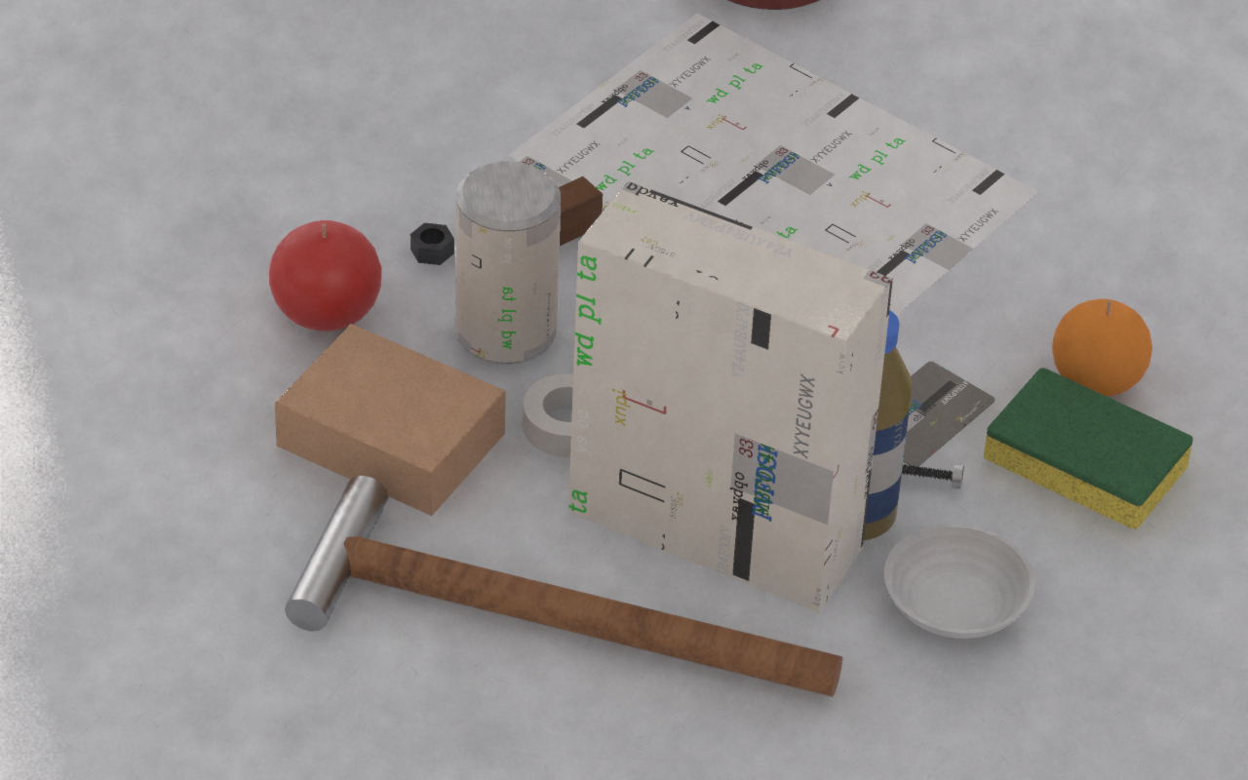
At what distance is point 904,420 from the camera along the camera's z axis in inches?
91.57

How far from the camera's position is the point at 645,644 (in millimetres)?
2292

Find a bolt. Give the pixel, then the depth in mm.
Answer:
[936,473], 2411 mm

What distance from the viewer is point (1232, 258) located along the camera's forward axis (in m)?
2.583

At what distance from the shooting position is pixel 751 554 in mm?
2330

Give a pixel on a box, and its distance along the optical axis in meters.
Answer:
(725, 393), 2.253 meters

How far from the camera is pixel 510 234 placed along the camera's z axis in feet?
7.881

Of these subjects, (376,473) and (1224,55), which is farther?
(1224,55)

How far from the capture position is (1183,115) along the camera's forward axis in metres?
2.692

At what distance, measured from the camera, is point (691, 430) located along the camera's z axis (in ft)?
7.503

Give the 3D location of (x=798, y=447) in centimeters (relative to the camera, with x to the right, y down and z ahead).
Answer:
(10.2, 3.3, 225.2)

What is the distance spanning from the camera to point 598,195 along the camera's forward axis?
8.401ft

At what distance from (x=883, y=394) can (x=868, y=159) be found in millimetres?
380

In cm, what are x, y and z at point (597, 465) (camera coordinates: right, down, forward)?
(-1.6, 4.6, 234.7)

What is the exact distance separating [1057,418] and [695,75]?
429mm

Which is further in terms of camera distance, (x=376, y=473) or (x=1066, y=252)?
(x=1066, y=252)

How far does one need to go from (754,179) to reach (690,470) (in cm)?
37.2

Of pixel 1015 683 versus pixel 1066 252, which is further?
pixel 1066 252

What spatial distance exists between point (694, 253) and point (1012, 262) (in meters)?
0.408
